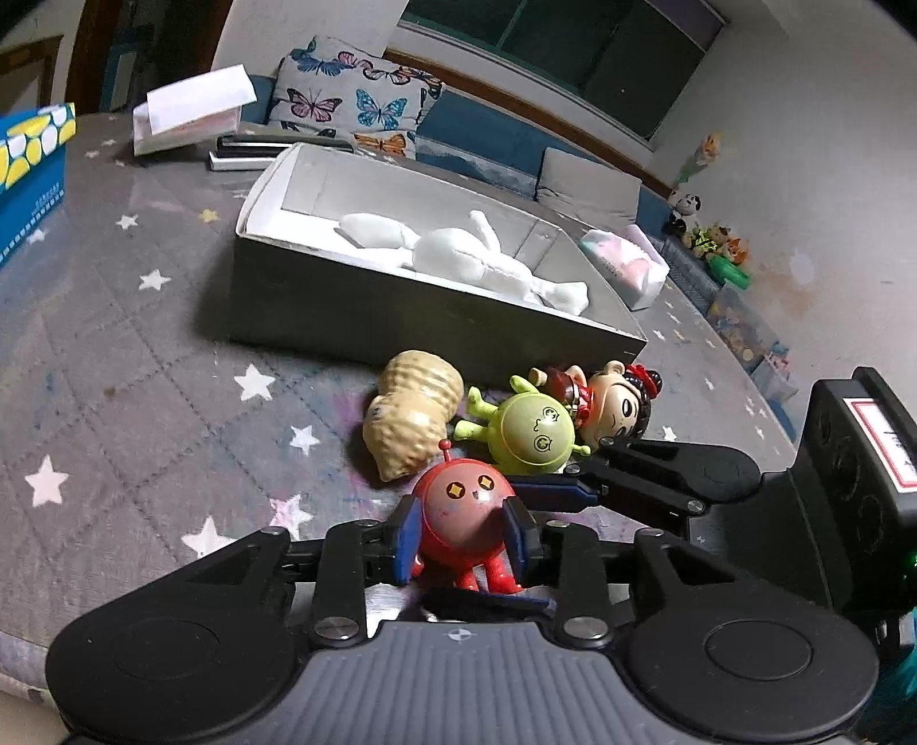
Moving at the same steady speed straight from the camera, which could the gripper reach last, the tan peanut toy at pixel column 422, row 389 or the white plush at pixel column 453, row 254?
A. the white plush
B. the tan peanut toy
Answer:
A. the white plush
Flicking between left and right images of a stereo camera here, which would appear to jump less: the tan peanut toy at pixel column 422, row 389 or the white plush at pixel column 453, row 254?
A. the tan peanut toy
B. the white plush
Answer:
B. the white plush
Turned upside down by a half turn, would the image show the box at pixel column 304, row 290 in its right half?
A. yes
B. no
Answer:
A. yes
